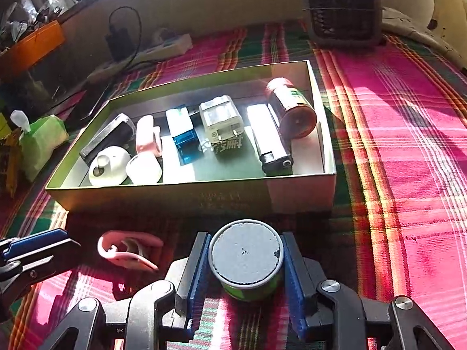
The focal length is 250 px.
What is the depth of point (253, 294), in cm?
10.5
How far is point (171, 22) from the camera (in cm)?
48.0
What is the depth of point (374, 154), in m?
0.169
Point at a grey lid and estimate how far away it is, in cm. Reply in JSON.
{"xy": [245, 255], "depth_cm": 10.2}
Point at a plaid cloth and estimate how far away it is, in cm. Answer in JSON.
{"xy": [445, 215], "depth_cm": 12.2}
